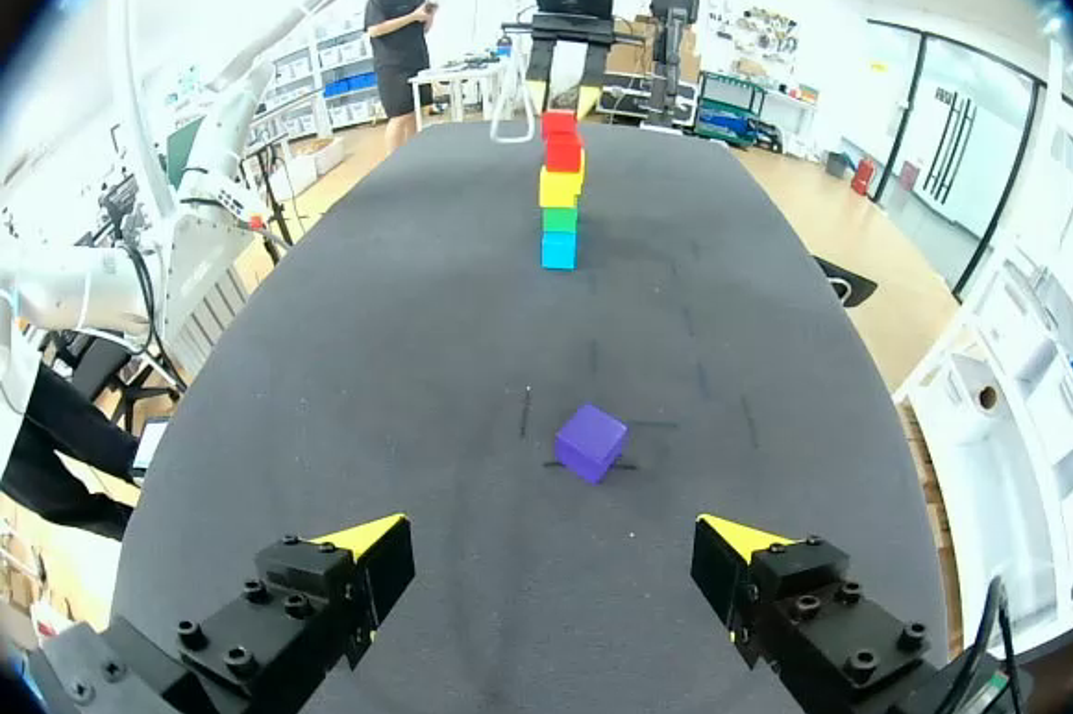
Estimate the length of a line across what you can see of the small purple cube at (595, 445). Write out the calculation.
True size ~ 3.4 cm
Edge pixels: (566, 424), (615, 460)
Apparent size = sqrt((615 - 566)**2 + (460 - 424)**2) = 61 px
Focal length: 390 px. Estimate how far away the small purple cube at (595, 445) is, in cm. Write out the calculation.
Depth = focal length * true size / apparent size = 390 * 3.4 / 61 = 21.7 cm
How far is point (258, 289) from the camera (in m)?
0.348
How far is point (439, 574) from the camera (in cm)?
19.0
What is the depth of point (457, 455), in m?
0.237
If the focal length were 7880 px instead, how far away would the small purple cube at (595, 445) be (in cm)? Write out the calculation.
Depth = focal length * true size / apparent size = 7880 * 3.4 / 61 = 439.2 cm
